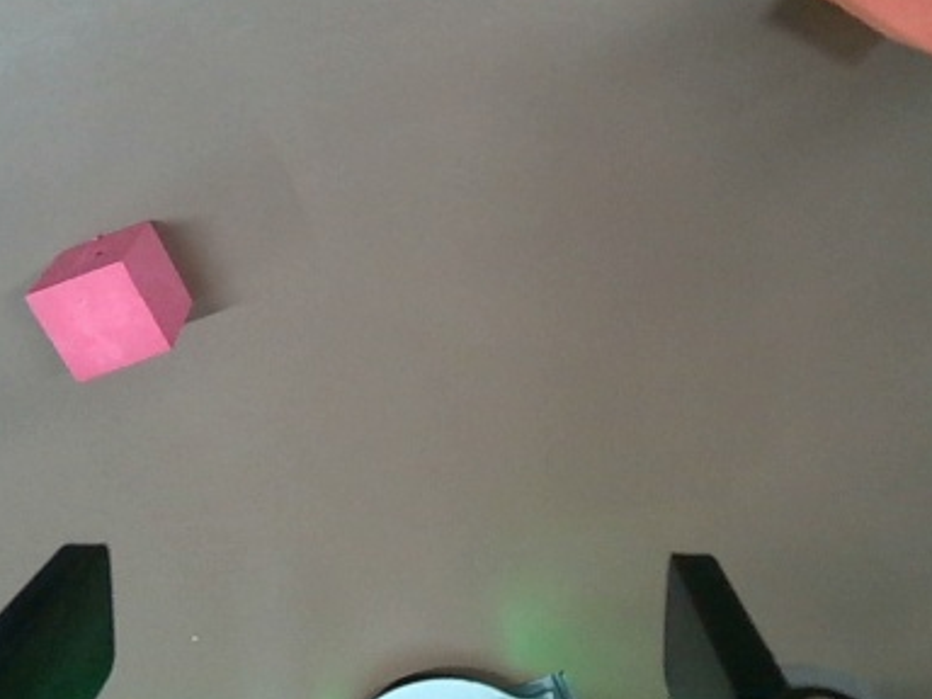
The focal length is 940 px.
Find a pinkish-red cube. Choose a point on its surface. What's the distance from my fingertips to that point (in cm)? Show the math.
Where the fingertips would meet: pixel (390, 606), depth ~ 16.4 cm
Pinkish-red cube: pixel (110, 302), depth ~ 51.0 cm
Ahead = object depth - fingertip depth = 51.0 - 16.4 = 34.6 cm
Right of the fingertips ~ -17.4 cm
Down from the fingertips ~ -3.4 cm
Straight-line distance = sqrt(ahead**2 + right**2 + down**2) = sqrt(34.6**2 + (-17.4)**2 + (-3.4)**2) = 38.9 cm
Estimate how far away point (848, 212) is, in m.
0.57
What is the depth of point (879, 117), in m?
0.55
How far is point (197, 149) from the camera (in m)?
0.54
